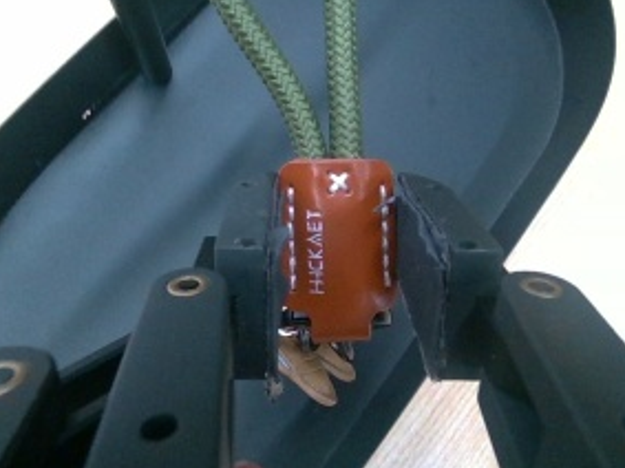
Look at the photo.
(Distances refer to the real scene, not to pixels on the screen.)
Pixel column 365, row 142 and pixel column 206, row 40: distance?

approximately 3.0 in

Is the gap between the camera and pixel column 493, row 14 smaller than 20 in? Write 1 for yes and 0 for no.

1

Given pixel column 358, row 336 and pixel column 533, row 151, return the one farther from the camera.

pixel column 533, row 151

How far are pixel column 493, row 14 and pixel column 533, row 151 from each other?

approximately 2.5 in

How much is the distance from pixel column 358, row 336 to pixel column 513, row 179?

approximately 5.0 in

